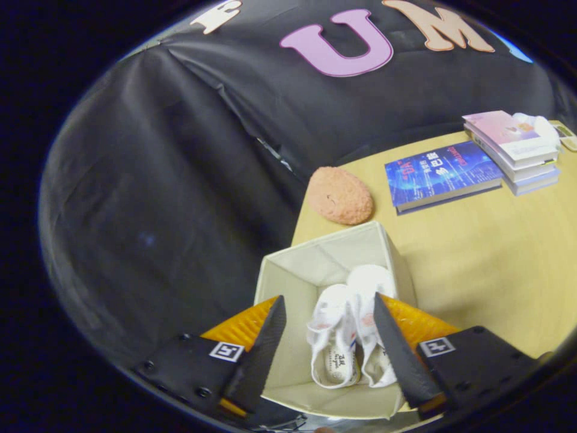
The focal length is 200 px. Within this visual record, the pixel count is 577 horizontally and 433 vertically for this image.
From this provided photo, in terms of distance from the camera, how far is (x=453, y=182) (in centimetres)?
29.9

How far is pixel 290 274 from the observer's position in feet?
1.120

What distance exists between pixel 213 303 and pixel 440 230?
23.71 inches

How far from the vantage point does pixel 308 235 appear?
568mm

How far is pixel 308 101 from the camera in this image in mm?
601

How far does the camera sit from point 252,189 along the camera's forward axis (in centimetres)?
71.4

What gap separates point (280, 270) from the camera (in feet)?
1.079

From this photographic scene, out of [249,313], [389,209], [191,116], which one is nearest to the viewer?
[249,313]

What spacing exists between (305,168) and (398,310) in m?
0.826

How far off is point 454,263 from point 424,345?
297 mm

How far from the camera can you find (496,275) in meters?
0.165

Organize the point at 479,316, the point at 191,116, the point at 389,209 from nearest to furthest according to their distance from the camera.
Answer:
1. the point at 479,316
2. the point at 389,209
3. the point at 191,116

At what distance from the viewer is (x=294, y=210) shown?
85.3 cm

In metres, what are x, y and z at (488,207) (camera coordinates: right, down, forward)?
(0.386, -0.028, 0.237)

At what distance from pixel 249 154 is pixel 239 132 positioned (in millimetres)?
111

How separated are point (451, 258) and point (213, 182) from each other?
2.190 feet

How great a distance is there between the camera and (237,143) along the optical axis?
2.203 feet

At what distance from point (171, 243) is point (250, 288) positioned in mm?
293

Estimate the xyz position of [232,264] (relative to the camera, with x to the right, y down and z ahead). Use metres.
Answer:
(-0.177, 0.164, 0.579)

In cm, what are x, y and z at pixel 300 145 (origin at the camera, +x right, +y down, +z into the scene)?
(3.7, -33.7, 76.9)

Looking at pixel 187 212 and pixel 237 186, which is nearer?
pixel 187 212

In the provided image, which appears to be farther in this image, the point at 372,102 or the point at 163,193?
the point at 372,102

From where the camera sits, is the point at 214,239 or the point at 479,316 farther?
the point at 214,239
